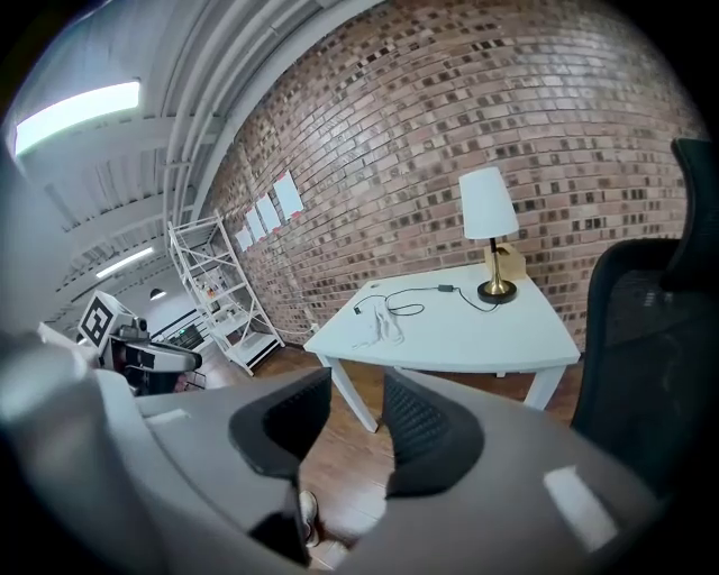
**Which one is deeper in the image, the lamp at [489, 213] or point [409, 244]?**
Point [409, 244].

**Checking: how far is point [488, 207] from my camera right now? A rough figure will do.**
35 cm.

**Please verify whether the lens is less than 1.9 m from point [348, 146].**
Yes.

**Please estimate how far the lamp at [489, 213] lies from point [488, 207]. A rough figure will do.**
2 cm.

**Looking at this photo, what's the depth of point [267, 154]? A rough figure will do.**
99 cm.

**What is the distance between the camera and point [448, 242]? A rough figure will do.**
75 cm.

